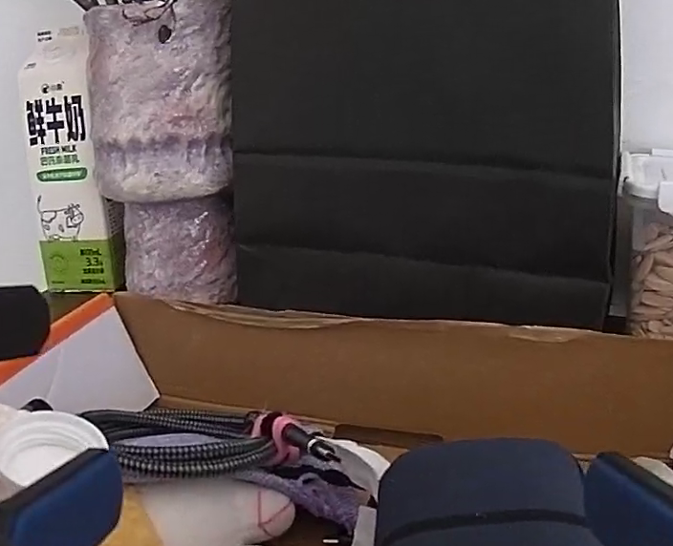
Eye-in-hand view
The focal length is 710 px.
Prompt: What's the range from the camera to the point at 526,174? Tell me briefly.
Response: About 39.9 centimeters.

Prompt: Depth to the point at 423,8, please. Tell me briefly.
Response: Somewhere near 39.8 centimeters.

Prompt: Depth estimate for the point at 479,41, please. Answer in a sentence.
Response: The depth is 38.8 centimeters.

